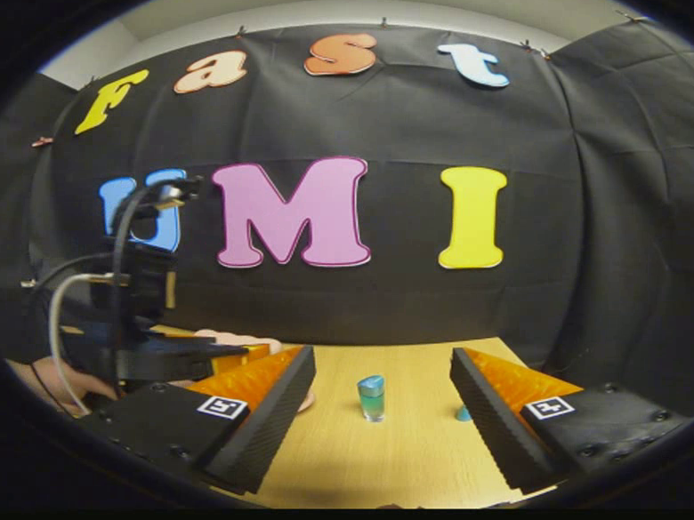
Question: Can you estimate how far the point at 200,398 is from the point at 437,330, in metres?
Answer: 0.669 metres or so.

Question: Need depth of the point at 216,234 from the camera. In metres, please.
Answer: 0.608 metres, roughly.

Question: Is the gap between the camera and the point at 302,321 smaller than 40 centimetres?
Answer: No.

